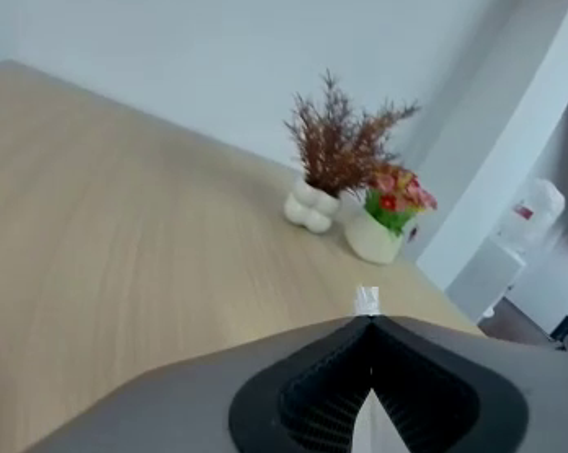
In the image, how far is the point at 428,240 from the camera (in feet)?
2.824

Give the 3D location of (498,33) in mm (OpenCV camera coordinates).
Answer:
(869, -854, 592)

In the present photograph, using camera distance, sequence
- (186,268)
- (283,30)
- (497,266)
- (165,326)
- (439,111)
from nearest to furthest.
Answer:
(165,326) → (186,268) → (283,30) → (439,111) → (497,266)

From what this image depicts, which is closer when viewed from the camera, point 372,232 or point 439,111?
point 372,232

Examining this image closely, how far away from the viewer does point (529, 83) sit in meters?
0.513

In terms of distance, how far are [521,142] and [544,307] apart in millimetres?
4115

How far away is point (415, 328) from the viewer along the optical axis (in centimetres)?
8.6

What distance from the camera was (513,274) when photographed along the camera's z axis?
38.88 inches

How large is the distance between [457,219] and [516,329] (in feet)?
9.257

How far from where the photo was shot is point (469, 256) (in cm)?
112.7

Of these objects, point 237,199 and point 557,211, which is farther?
point 557,211

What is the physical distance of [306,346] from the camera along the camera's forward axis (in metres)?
0.091

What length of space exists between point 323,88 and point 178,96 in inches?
15.94

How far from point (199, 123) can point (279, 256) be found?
47.9 centimetres

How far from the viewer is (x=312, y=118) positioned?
0.367m

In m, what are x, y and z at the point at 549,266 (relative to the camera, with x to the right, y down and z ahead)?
(4.268, 0.895, 2.583)

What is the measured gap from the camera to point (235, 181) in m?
0.521

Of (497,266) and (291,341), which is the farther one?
(497,266)

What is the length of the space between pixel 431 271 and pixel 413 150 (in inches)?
22.65

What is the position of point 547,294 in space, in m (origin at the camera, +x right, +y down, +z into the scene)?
(4.160, 1.374, 2.549)

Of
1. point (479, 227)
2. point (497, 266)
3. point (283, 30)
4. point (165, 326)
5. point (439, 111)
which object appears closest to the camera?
point (165, 326)

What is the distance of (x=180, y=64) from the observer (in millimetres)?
557

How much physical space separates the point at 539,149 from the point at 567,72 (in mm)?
432
